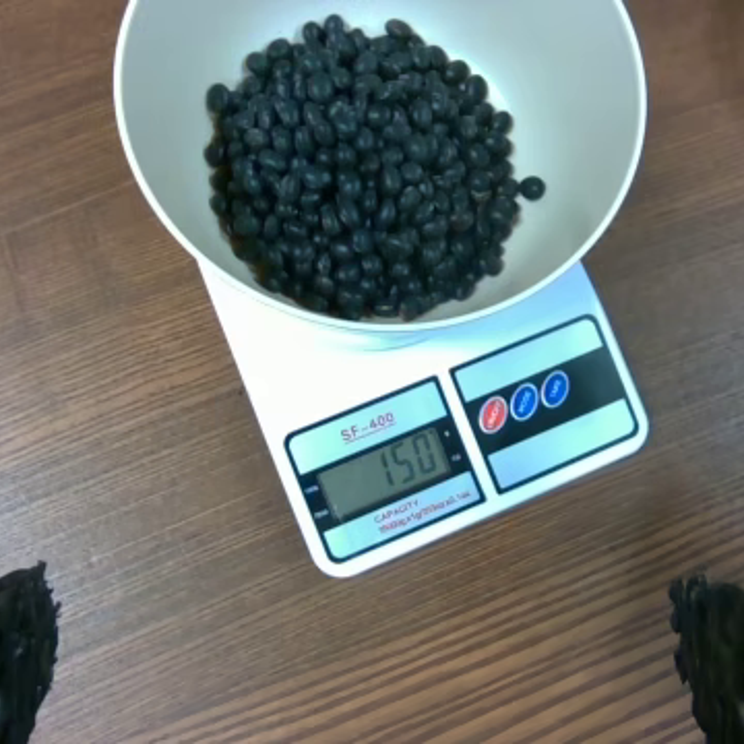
Is the small white rectangular digital scale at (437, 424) less than 0.3 m from where the fingers end? Return JSON.
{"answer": true}
how much distance between gripper fingers and the bowl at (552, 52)
Use m. Return JSON.
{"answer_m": 0.229}
